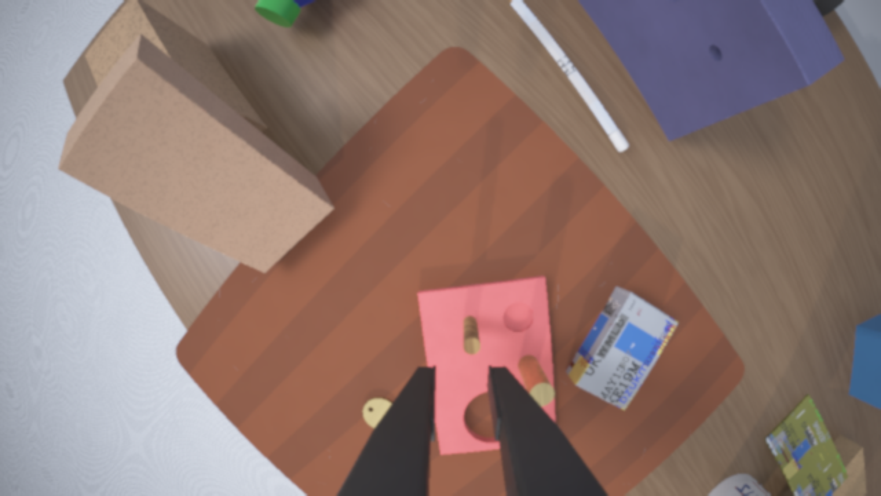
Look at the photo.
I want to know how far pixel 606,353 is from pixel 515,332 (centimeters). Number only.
6

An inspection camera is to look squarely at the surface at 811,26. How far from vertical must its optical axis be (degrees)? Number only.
0

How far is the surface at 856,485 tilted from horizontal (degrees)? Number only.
0

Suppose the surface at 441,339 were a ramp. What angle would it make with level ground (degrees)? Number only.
0

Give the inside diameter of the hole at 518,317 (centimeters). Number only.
2

